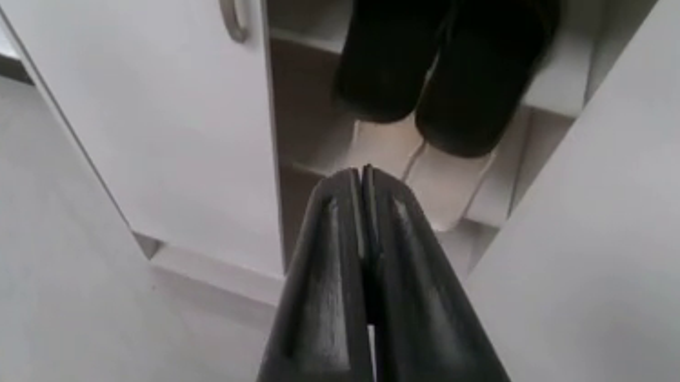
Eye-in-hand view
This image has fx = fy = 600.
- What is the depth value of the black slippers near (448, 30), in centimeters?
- 58 centimeters
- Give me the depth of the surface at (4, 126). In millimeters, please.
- 1252 millimeters
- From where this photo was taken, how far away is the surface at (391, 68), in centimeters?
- 56 centimeters
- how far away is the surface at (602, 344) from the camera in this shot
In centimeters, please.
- 55 centimeters
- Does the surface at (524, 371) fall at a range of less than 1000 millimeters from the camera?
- yes
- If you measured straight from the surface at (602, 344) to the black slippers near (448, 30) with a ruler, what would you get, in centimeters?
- 33 centimeters
